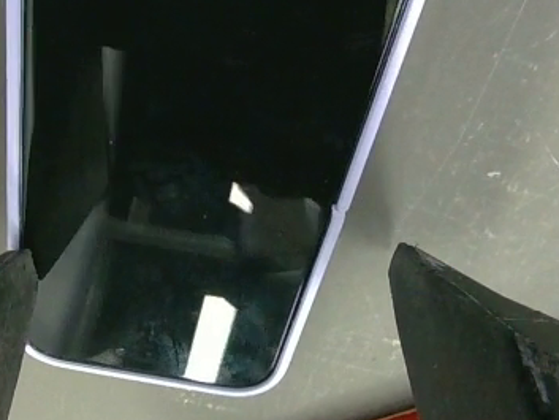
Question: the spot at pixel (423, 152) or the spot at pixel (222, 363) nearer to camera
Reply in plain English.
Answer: The spot at pixel (423, 152) sits closer.

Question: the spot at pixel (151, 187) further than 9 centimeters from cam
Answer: Yes

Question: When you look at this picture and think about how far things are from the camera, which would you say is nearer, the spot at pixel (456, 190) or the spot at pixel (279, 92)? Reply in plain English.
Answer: Looks like the spot at pixel (279, 92).

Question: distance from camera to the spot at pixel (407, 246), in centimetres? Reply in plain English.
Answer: Roughly 14.6 centimeters from the viewpoint.

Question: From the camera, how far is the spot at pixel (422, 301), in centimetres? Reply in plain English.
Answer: Around 13.1 centimeters.

